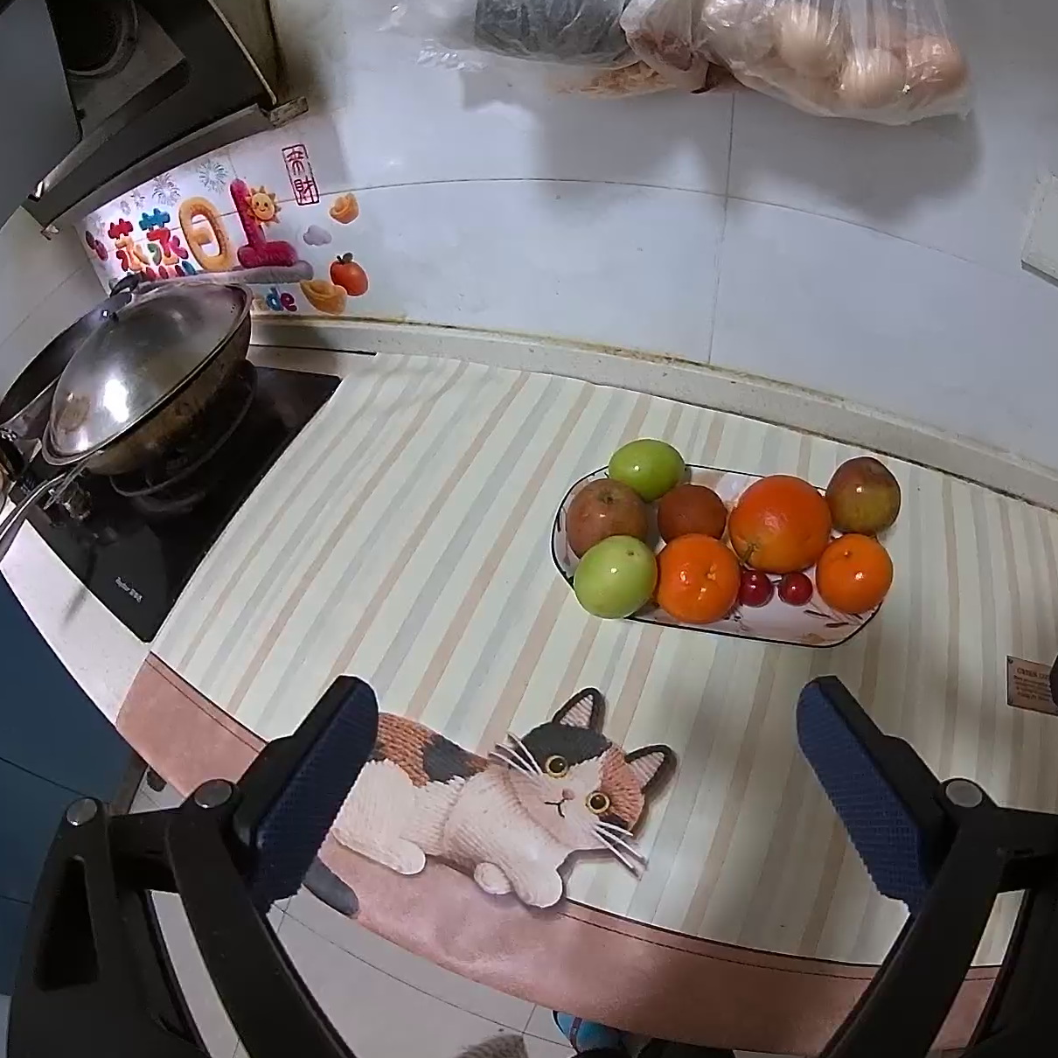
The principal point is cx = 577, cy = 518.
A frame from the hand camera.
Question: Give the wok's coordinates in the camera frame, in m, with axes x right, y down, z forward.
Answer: -0.446, -0.139, 0.396

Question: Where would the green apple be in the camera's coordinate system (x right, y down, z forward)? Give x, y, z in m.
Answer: 0.021, 0.035, 0.351

